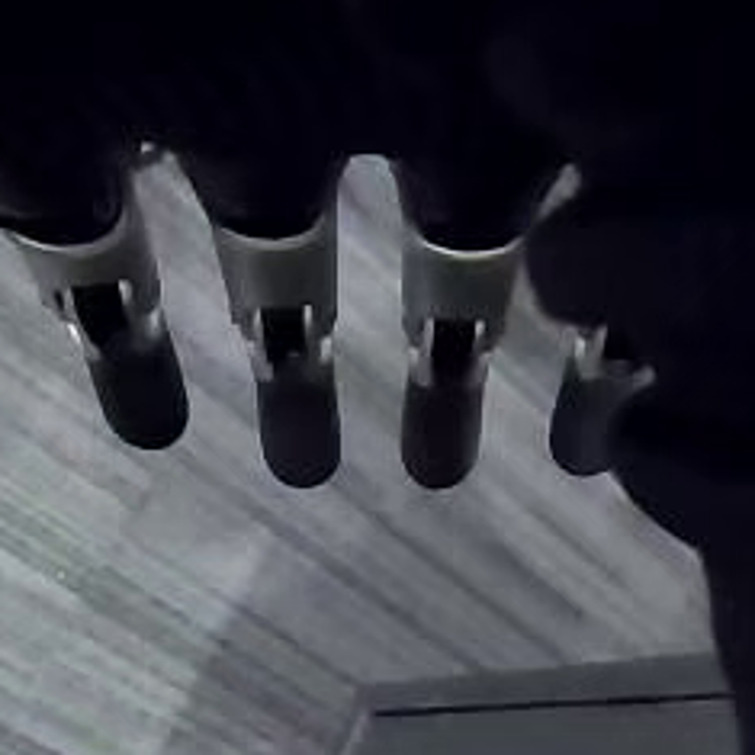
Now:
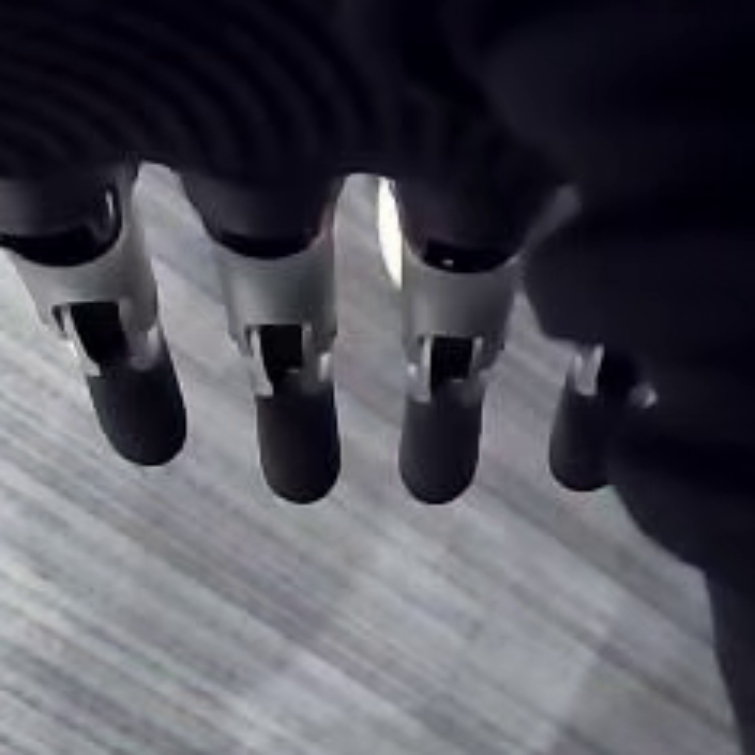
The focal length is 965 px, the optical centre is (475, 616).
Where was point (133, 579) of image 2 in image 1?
out of view
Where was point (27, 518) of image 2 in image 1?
out of view
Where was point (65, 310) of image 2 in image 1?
on the gripper
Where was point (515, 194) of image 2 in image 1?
on the gripper
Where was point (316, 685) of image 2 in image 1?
out of view
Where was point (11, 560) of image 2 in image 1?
out of view
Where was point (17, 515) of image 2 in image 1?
out of view
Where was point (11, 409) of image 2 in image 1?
out of view
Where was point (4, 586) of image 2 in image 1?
out of view
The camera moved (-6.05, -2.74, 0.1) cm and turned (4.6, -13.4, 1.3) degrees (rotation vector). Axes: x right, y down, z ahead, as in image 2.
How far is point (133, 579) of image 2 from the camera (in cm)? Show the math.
Same point in image 1: out of view, so can't triangulate
Depth: about 57.4 cm
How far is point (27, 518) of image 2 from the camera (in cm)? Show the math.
Same point in image 1: out of view, so can't triangulate
Depth: about 55.7 cm
